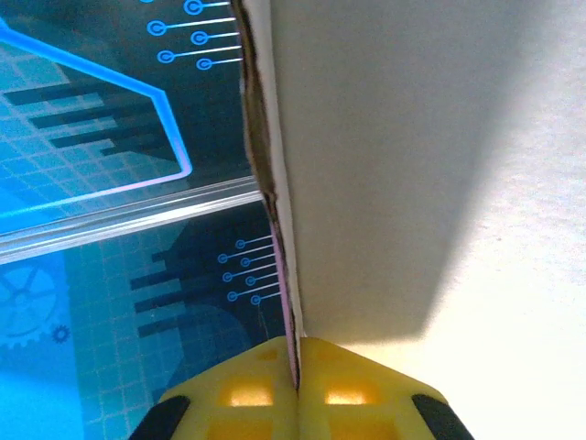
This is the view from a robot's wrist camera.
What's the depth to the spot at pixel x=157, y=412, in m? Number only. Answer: 0.060
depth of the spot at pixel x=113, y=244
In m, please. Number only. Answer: 0.666
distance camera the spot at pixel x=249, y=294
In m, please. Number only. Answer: 0.660
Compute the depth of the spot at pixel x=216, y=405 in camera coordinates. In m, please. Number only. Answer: 0.062
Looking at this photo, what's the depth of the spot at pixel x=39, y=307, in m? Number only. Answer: 0.618
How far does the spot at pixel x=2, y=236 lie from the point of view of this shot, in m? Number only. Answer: 0.620
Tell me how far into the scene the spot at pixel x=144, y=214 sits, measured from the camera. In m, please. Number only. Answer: 0.661
